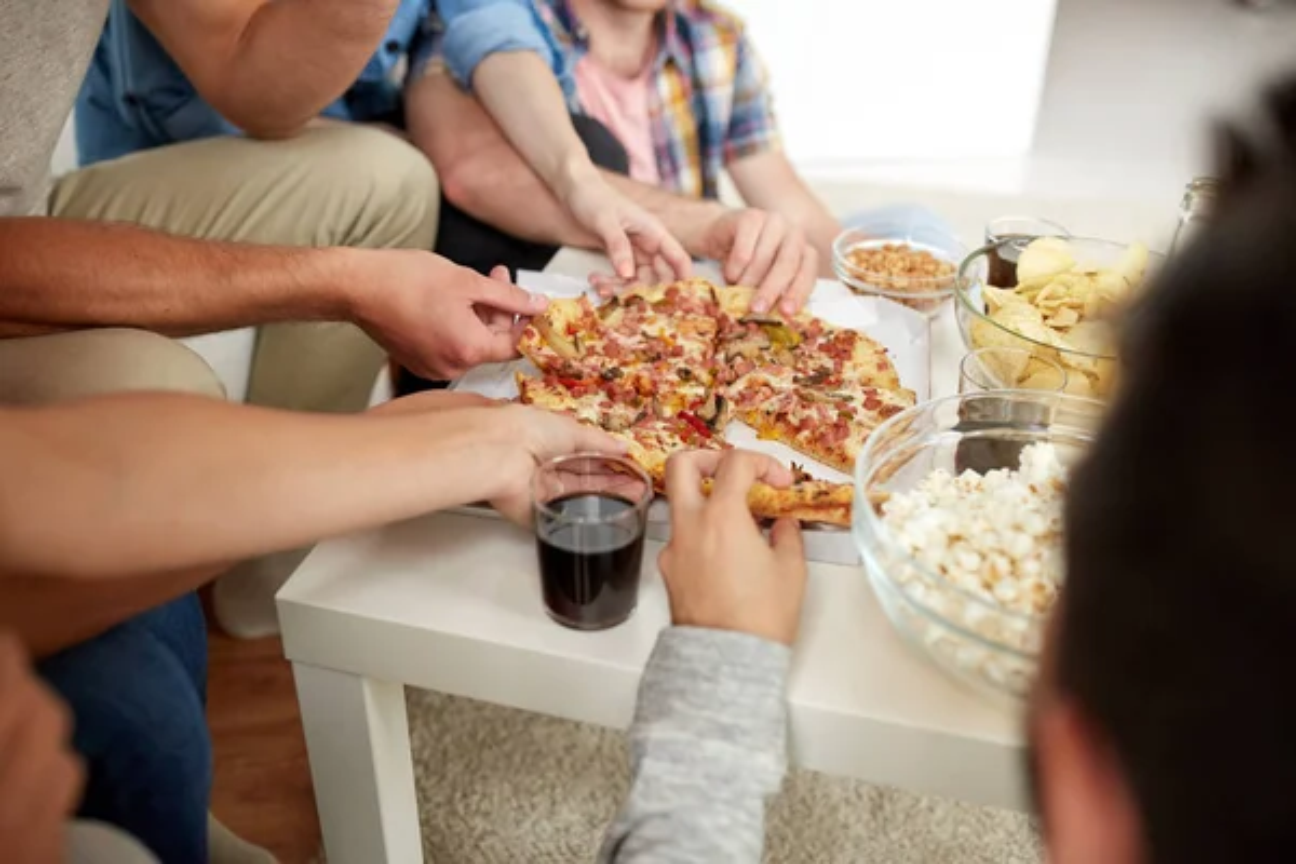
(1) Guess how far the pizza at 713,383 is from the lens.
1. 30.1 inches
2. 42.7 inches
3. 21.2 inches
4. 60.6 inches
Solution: 4. 60.6 inches
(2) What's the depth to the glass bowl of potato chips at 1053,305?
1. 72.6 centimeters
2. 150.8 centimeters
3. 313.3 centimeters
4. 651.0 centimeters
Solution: 2. 150.8 centimeters
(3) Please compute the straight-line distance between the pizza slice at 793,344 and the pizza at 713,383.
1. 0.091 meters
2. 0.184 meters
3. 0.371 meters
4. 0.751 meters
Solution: 1. 0.091 meters
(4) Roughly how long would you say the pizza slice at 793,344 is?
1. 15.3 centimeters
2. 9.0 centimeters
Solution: 1. 15.3 centimeters
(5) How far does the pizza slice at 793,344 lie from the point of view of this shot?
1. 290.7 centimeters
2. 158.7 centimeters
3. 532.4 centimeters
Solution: 2. 158.7 centimeters
